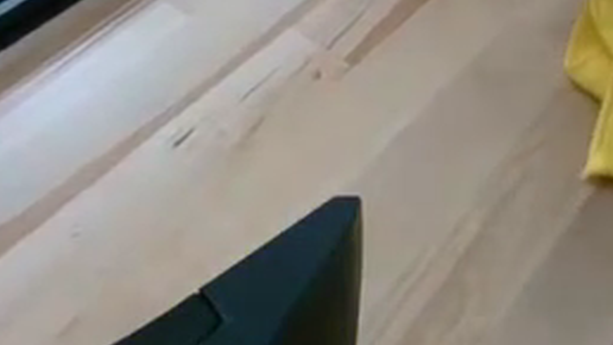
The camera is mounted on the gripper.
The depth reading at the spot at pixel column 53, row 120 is 391 mm.
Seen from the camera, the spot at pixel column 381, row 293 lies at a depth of 332 mm.
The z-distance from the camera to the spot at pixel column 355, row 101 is 392 mm.
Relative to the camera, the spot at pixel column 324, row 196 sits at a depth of 361 mm.
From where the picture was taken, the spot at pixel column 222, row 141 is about 380 mm away.
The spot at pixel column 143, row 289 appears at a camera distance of 340 mm.
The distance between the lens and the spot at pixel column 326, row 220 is 97 mm.
